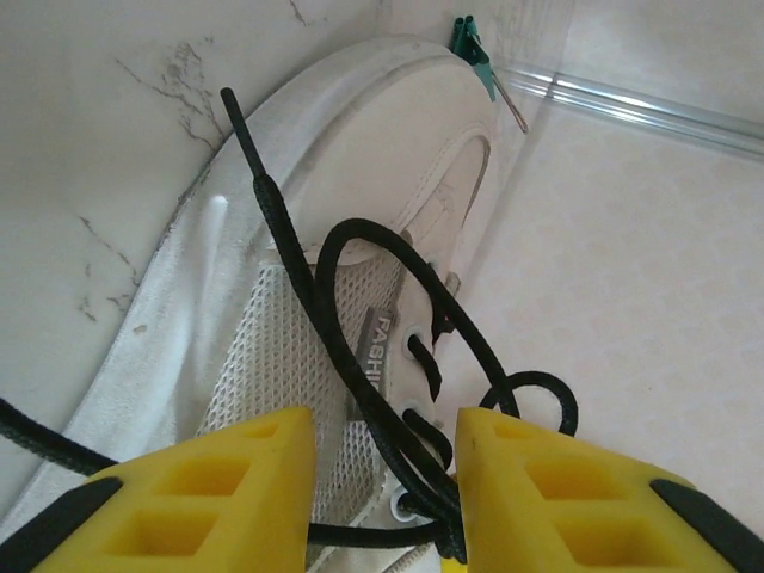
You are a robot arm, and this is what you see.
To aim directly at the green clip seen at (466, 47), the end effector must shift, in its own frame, up.
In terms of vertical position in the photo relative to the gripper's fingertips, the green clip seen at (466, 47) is further up.
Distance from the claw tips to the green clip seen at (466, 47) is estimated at 20 cm.
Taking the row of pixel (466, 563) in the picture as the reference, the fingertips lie above it.
